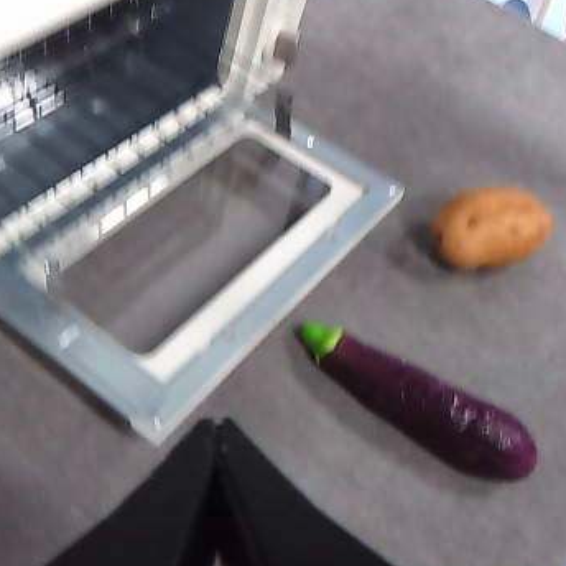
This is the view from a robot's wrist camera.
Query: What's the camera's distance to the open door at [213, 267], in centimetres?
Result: approx. 55.6 centimetres
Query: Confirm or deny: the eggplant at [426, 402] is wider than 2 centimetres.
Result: yes
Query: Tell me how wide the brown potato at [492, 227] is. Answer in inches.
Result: approx. 2.4 inches
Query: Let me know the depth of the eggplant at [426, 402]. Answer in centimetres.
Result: approx. 47.9 centimetres
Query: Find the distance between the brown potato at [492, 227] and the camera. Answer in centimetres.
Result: approx. 56.0 centimetres
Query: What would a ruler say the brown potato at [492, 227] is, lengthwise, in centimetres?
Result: approx. 9.1 centimetres
